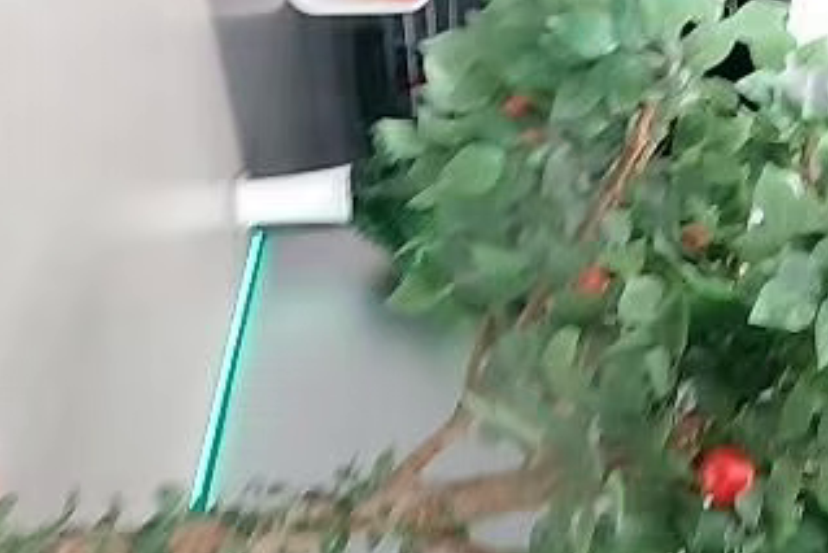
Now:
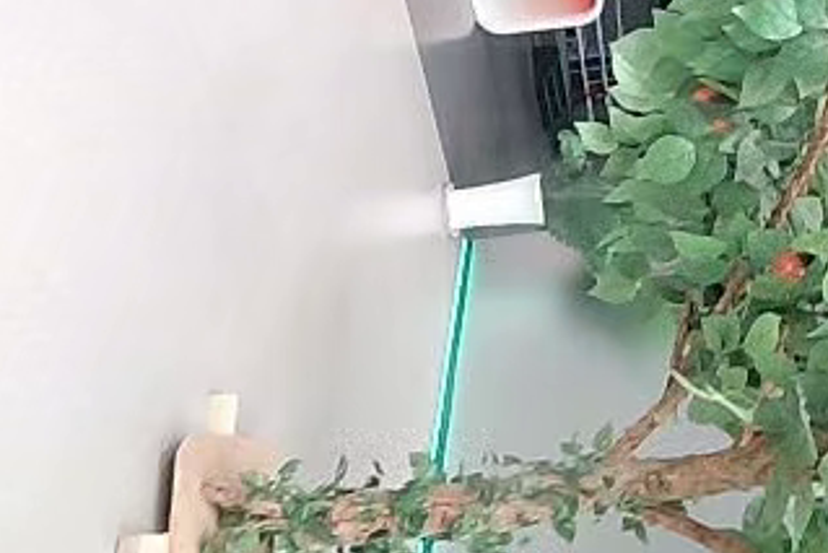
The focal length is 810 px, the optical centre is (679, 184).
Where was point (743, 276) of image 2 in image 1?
[545, 291]
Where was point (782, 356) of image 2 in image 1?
[578, 373]
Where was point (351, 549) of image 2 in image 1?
out of view
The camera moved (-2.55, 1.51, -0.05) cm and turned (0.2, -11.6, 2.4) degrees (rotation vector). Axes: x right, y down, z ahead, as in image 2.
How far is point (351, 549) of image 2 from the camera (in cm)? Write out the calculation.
Same point in image 1: out of view, so can't triangulate
Depth ≈ 58.0 cm
